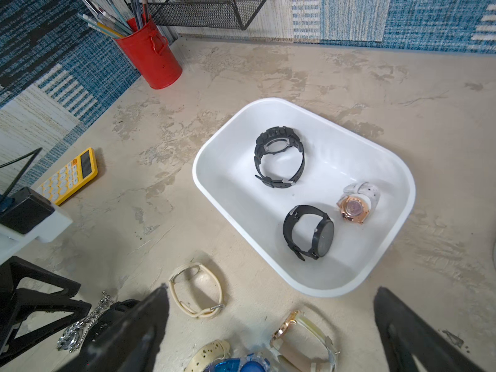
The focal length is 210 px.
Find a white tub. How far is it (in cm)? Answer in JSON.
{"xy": [344, 159], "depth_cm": 28.1}
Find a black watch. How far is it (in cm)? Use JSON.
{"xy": [278, 138], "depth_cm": 30.3}
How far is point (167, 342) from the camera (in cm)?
24.9
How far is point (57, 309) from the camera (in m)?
0.225
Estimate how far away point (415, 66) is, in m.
0.365
